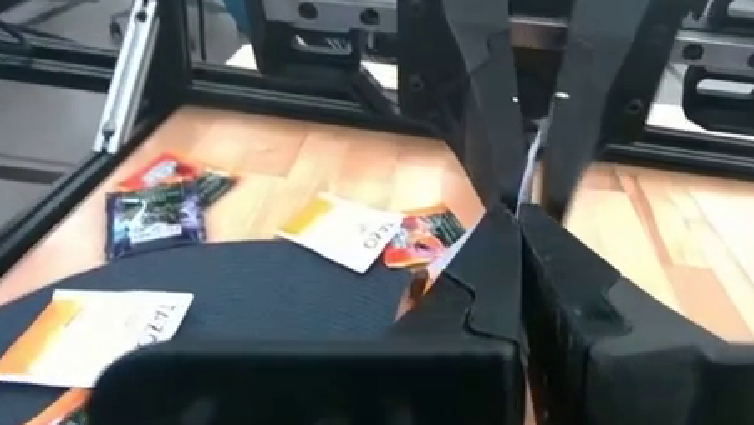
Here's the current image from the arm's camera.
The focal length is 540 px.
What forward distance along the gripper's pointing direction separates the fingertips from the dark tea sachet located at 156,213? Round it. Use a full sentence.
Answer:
The gripper's remaining advance to be level with the dark tea sachet located at 156,213 is 27 cm.
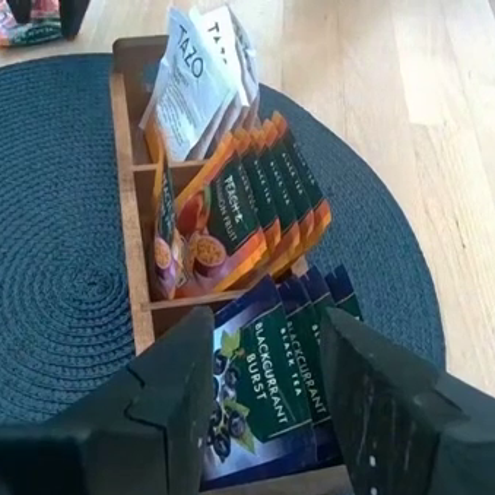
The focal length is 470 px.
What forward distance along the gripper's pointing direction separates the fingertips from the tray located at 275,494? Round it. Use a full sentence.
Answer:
The gripper's remaining advance to be level with the tray located at 275,494 is 2 cm.
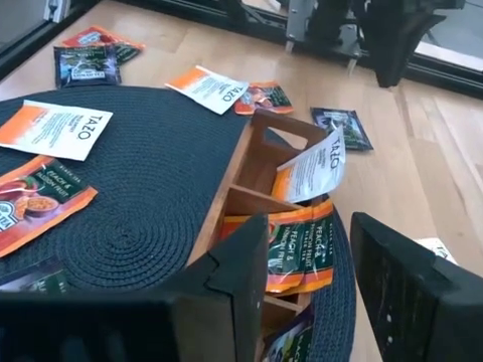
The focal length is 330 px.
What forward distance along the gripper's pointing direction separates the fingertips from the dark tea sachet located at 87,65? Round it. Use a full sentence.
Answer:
The gripper's remaining advance to be level with the dark tea sachet located at 87,65 is 29 cm.
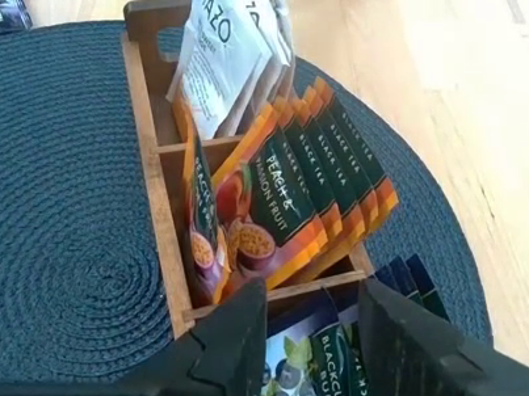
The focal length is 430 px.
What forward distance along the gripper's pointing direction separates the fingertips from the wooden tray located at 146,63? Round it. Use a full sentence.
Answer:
The gripper's remaining advance to be level with the wooden tray located at 146,63 is 14 cm.
